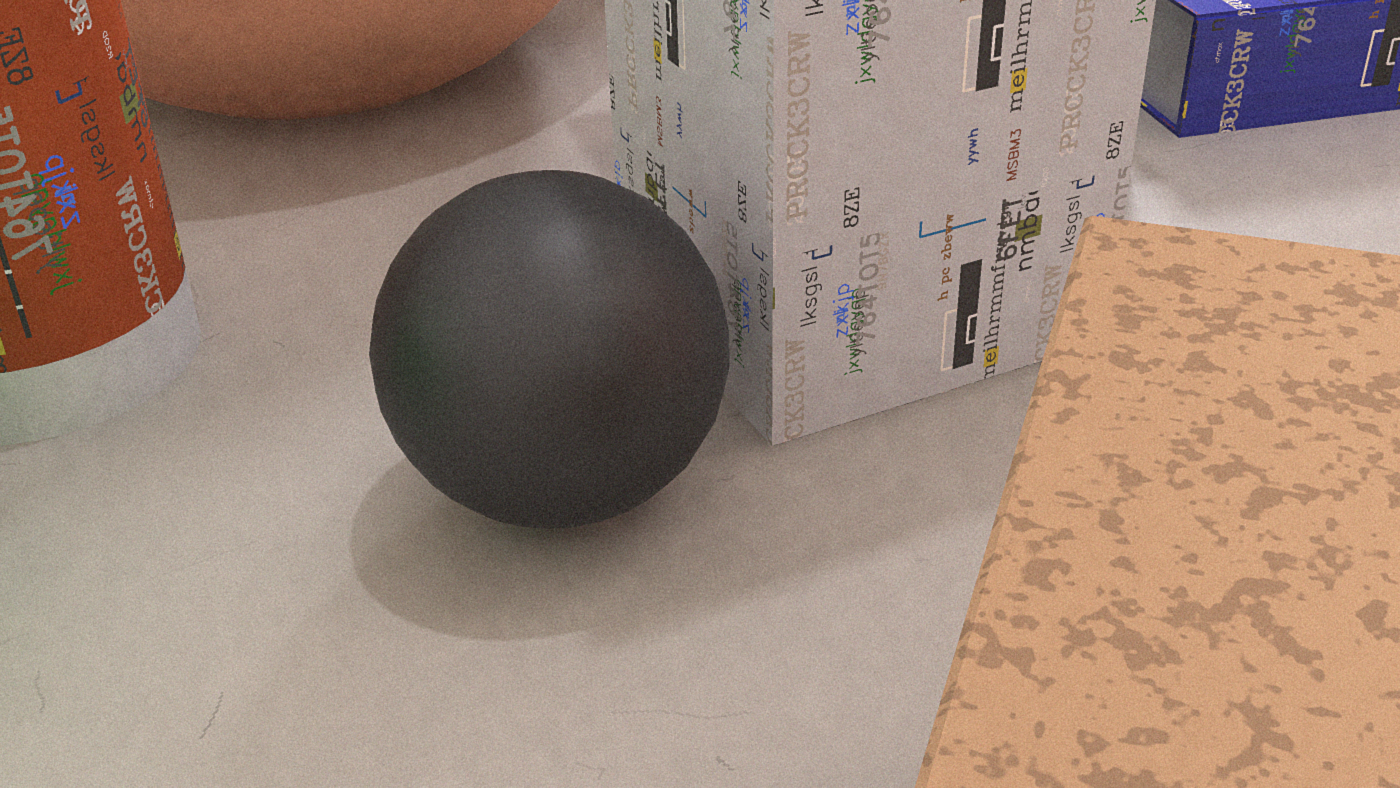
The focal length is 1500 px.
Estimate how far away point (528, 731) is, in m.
0.210
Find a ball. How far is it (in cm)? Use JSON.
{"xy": [549, 349], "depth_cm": 21.1}
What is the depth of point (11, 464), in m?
0.266
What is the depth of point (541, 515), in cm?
22.7
